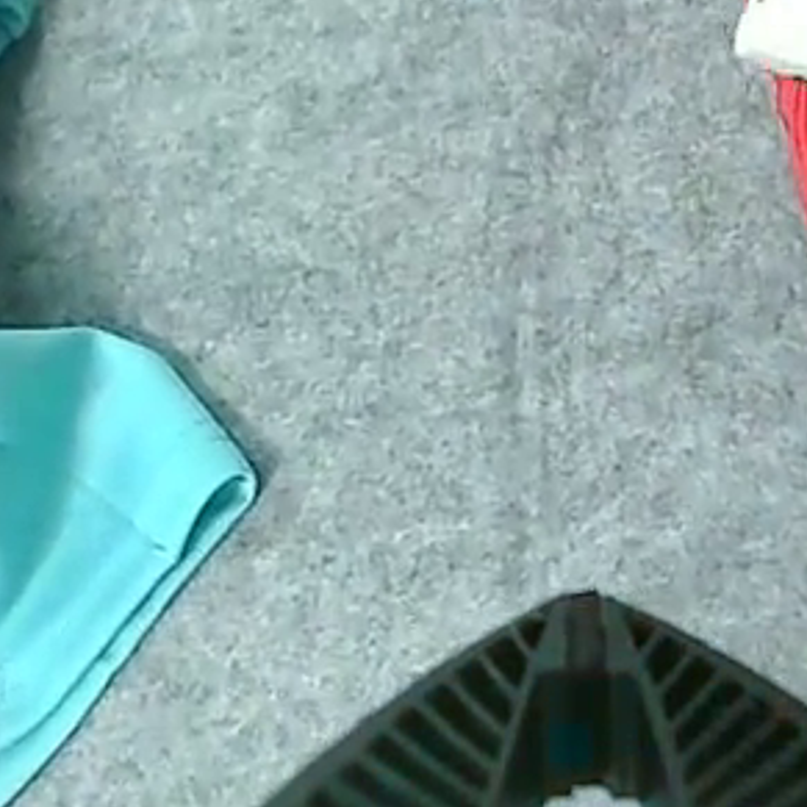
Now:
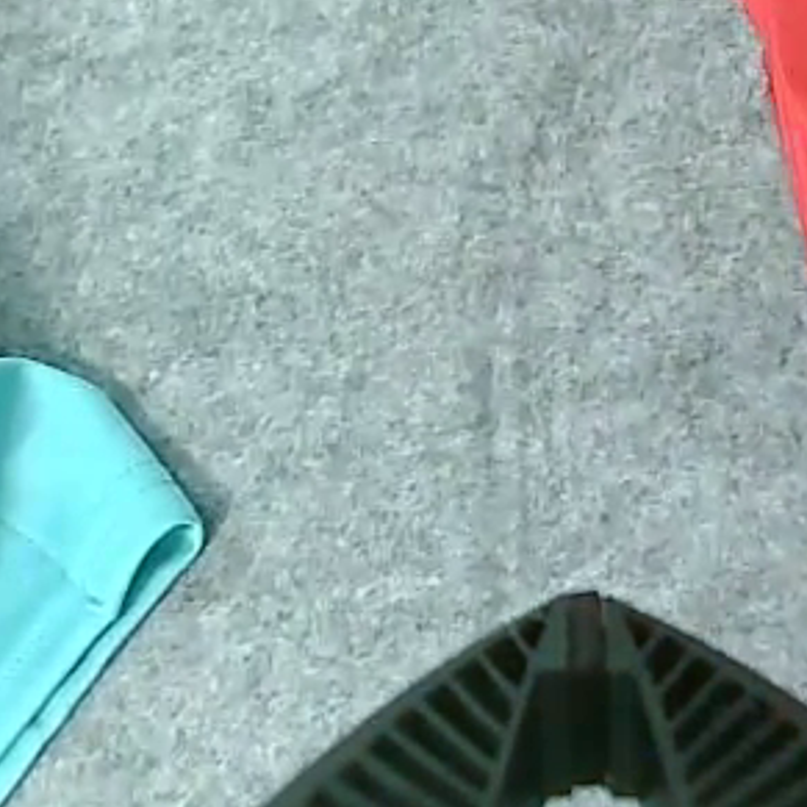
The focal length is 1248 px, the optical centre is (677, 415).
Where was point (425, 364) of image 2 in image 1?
[456, 333]
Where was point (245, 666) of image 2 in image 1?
[294, 605]
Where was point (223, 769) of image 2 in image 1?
[273, 697]
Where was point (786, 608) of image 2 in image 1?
[779, 546]
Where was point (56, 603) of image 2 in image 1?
[123, 548]
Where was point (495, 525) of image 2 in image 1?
[518, 475]
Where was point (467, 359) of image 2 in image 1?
[493, 327]
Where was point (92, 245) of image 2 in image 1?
[154, 227]
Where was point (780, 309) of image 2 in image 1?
[775, 280]
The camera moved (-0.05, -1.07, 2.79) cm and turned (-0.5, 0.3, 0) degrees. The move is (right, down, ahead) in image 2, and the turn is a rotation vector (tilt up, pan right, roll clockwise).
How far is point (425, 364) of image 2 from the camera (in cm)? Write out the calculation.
Match in image 1: (456, 333)
Lens distortion: small
Corrected for the turn = (456, 333) rotated by (0.5, -0.3, 0) degrees = (449, 322)
Shift in y = 322 - 364 = -42 px
Pixels from centre = 322 - 415 = -93 px
Depth = (focal length * move down - pixels from centre * move ahead) / shift = (1248 * (-1.07) - (-93) * 2.79) / (-42) = (-1335.36 - (-259.47)) / (-42) = -1075.89 / (-42) = 25.6 cm
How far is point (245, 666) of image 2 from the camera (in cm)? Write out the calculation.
Match in image 1: (294, 605)
Lens distortion: small
Corrected for the turn = (294, 605) rotated by (0.5, -0.3, 0) degrees = (287, 594)
Shift in y = 594 - 666 = -72 px
Pixels from centre = 594 - 415 = 179 px
Depth = (focal length * move down - pixels from centre * move ahead) / shift = (1248 * (-1.07) - 179 * 2.79) / (-72) = (-1335.36 - 499.41) / (-72) = -1834.77 / (-72) = 25.5 cm
